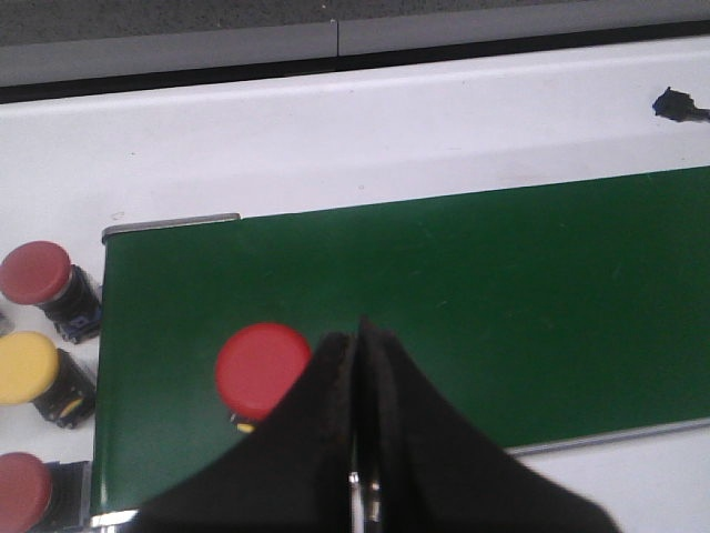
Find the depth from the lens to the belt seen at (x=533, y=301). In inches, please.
approximately 12.0 inches
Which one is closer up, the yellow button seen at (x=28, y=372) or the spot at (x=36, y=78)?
the yellow button seen at (x=28, y=372)
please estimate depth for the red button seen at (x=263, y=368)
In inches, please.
approximately 9.5 inches
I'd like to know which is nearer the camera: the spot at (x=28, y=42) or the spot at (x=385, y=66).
the spot at (x=28, y=42)
